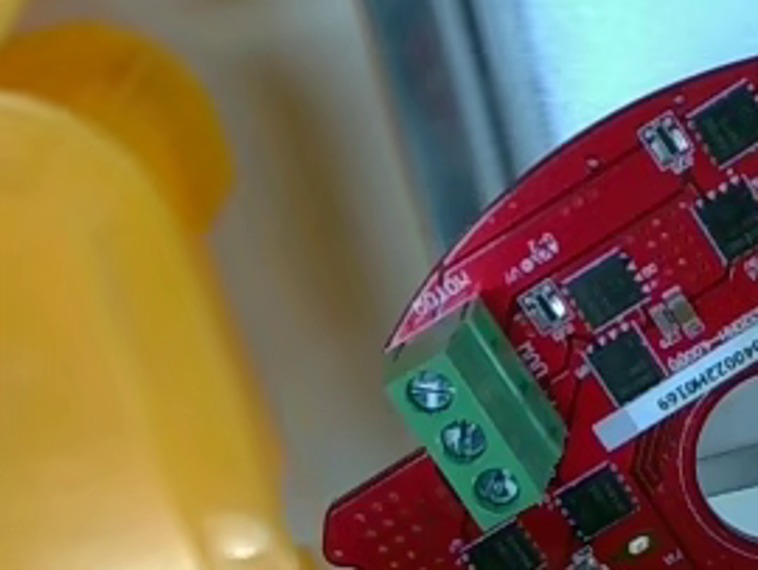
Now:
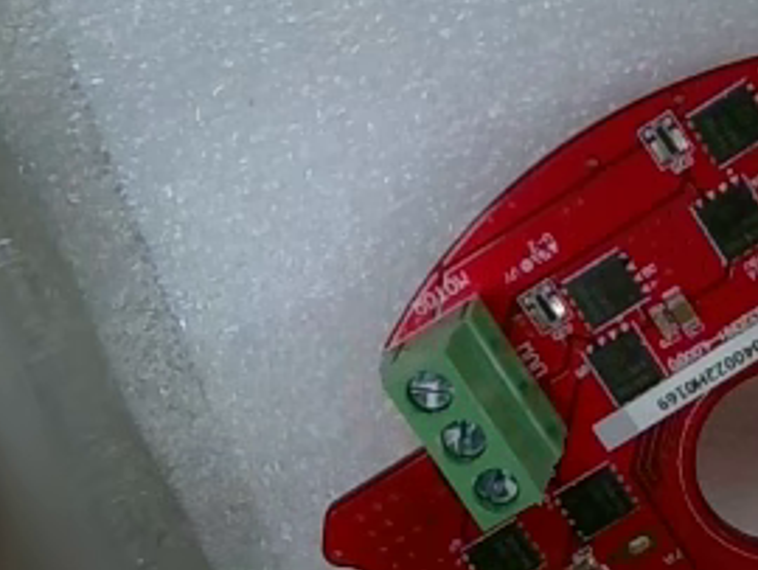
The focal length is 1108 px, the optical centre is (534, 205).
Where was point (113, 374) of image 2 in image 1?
[476, 5]
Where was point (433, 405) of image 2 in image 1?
moved
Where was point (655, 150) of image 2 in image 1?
moved
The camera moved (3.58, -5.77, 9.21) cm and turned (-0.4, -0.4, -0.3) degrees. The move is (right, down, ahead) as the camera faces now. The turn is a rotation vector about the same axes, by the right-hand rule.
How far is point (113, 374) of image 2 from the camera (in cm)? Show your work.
Match in image 1: (476, 5)
Lens distortion: small
Without the rotation = (476, 5) rotated by (0.4, 0.4, 0.3) degrees = (485, -3)
Disparity in y = -3 - 374 = -377 px
Pixels from centre = -3 - 205 = -208 px
Depth = (focal length * move down - pixels from centre * move ahead) / disparity = (1108 * (-5.77) - (-208) * 9.21) / (-377) = (-6393.16 - (-1915.68)) / (-377) = -4477.48 / (-377) = 11.9 cm
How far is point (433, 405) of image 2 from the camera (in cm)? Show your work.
Match in image 1: it moved, so can't triangulate
Depth by eye: about 10.5 cm
